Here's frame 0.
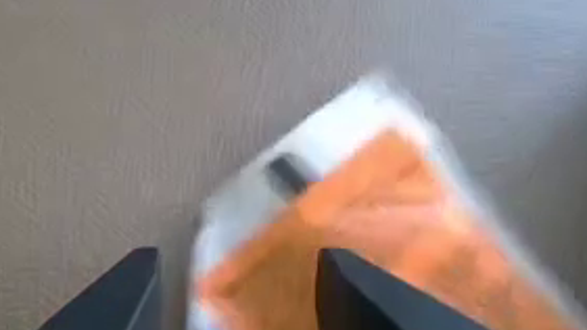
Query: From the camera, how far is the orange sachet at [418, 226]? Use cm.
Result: The camera sees the orange sachet at [418, 226] at a depth of 14.2 centimetres.
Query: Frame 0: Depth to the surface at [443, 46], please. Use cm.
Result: The scene depth at the surface at [443, 46] is 17.2 centimetres.
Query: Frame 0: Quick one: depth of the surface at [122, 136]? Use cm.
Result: From where the picture was taken, the surface at [122, 136] is about 12.8 centimetres away.
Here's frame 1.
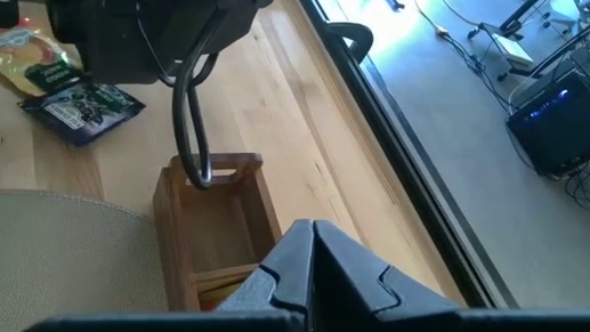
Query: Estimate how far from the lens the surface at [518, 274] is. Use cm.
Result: The distance from the camera to the surface at [518, 274] is 173.8 centimetres.
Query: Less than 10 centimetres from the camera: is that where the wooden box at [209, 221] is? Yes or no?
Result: No
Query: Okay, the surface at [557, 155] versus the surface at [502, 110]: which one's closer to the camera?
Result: Comparing how far the surface at [557, 155] and the surface at [502, 110] are from the camera, the nearer is the surface at [557, 155].
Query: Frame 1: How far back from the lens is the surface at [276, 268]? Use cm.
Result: The surface at [276, 268] sits 7.3 centimetres from the camera.
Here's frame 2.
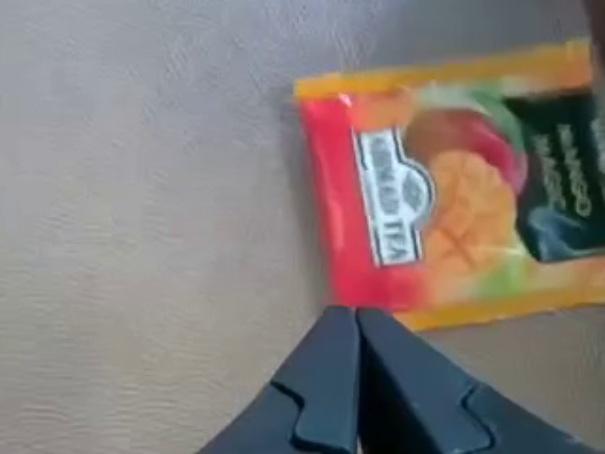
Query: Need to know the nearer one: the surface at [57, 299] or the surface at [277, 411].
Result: From the camera's viewpoint, the closer of the surface at [57, 299] and the surface at [277, 411] is the surface at [277, 411].
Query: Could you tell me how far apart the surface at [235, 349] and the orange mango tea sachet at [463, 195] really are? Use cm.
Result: Between the surface at [235, 349] and the orange mango tea sachet at [463, 195], the distance is 6.8 centimetres.
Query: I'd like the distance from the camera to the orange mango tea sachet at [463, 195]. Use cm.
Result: The distance between the lens and the orange mango tea sachet at [463, 195] is 15.4 centimetres.
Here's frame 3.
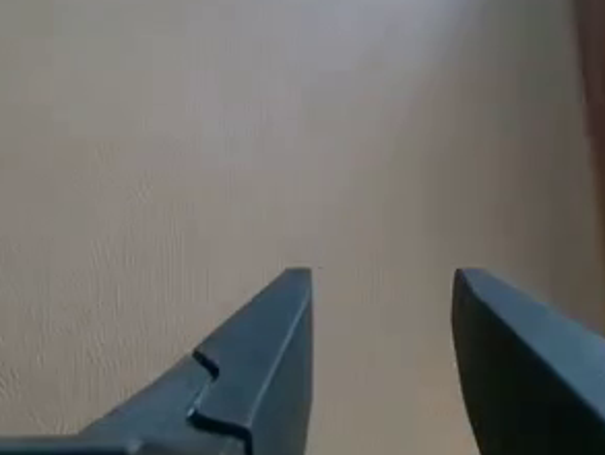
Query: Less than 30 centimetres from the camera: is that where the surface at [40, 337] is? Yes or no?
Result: Yes
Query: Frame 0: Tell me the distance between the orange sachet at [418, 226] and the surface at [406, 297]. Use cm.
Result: Measured point to point, the orange sachet at [418, 226] and the surface at [406, 297] are 5.4 centimetres apart.
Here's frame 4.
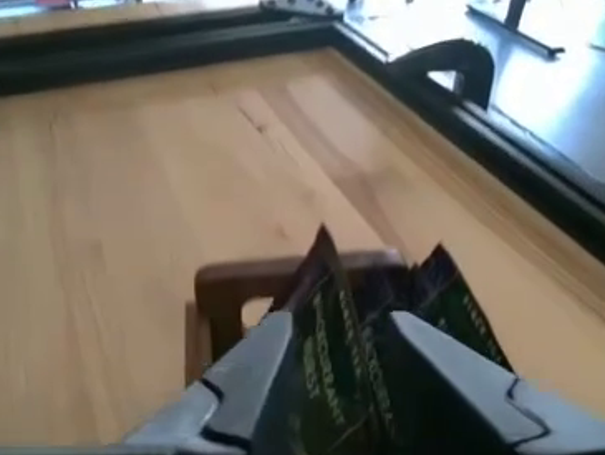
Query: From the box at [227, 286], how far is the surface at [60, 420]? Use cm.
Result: The real-world distance between the box at [227, 286] and the surface at [60, 420] is approximately 9.2 centimetres.
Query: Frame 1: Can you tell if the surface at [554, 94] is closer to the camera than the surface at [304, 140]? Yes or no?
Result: No
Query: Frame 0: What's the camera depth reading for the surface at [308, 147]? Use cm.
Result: The depth of the surface at [308, 147] is 13.9 centimetres.
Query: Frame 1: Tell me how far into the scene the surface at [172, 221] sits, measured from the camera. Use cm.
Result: The depth of the surface at [172, 221] is 24.5 centimetres.
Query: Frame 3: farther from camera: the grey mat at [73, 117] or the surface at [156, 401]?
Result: Of the grey mat at [73, 117] and the surface at [156, 401], the more distant from the viewpoint is the grey mat at [73, 117].
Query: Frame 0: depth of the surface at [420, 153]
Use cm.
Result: The surface at [420, 153] has a depth from the camera of 15.0 centimetres.
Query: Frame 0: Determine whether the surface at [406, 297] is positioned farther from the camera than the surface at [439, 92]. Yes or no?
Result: No
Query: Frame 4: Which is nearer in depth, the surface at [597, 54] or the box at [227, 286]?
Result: Between the surface at [597, 54] and the box at [227, 286], the one that comes first in depth is the box at [227, 286].
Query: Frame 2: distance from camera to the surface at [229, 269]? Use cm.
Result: Seen from the camera, the surface at [229, 269] lies at a depth of 14.9 centimetres.
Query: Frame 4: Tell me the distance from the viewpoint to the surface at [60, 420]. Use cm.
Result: Looking through the camera, the surface at [60, 420] is about 19.7 centimetres away.
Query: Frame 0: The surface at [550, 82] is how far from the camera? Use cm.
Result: The camera is separated from the surface at [550, 82] by 18.0 centimetres.
